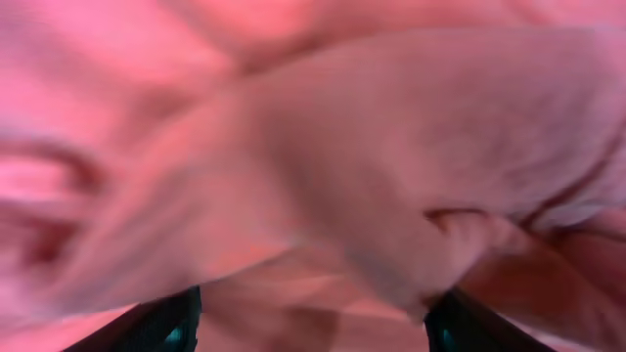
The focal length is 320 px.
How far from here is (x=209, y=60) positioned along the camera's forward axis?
0.090m

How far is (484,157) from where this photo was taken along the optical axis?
4.10 inches

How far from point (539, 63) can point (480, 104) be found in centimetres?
2.3

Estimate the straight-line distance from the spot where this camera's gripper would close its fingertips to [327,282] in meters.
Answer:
0.019

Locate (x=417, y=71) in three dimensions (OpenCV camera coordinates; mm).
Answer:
(32, -32, 98)

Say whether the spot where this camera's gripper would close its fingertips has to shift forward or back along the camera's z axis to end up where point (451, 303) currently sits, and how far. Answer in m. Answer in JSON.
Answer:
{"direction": "back", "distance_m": 0.019}

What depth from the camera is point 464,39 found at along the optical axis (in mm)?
98

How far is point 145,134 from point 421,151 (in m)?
0.085

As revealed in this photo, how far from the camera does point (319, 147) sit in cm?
9.7

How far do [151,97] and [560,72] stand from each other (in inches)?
5.02

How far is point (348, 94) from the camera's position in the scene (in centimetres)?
9.6

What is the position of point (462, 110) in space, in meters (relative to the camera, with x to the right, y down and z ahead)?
(0.047, -0.021, 0.100)

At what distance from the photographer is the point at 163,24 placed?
84 millimetres

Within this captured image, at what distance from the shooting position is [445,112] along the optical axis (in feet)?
0.329

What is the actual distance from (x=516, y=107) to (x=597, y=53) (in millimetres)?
32

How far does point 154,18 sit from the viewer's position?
83mm

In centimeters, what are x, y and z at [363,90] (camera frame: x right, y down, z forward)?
(1.5, -2.6, 9.6)

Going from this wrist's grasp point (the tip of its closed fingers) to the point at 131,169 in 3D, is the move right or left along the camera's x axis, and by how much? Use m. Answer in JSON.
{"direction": "left", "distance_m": 0.052}

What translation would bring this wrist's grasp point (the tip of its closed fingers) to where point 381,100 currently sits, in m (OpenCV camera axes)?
(0.022, -0.057, 0.002)

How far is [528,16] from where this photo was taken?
0.328ft

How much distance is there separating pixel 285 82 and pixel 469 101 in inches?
2.29
